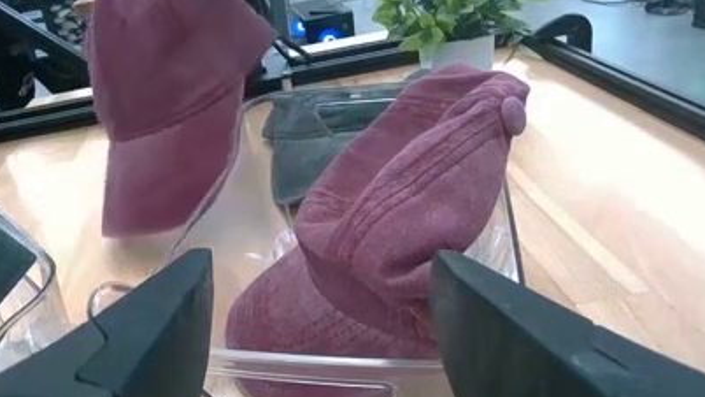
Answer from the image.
Q: Give me the depth of point column 579, row 176.
(A) 48.3 cm
(B) 78.6 cm
A: (A) 48.3 cm
Q: depth of point column 674, row 238
(A) 58.2 cm
(B) 40.3 cm
A: (B) 40.3 cm
Q: What's the depth to point column 458, row 72?
(A) 33.0 cm
(B) 60.4 cm
(C) 110.3 cm
(D) 201.5 cm
A: (A) 33.0 cm
Q: distance camera point column 358, row 101
(A) 33.4 cm
(B) 52.3 cm
A: (B) 52.3 cm
Q: So how far away from us is point column 642, row 276 in this picture?
(A) 66.5 cm
(B) 37.3 cm
(C) 118.6 cm
A: (B) 37.3 cm
Q: What's the 3D distance point column 458, row 72 to point column 642, row 276?
(A) 24.2 cm
(B) 17.1 cm
A: (B) 17.1 cm
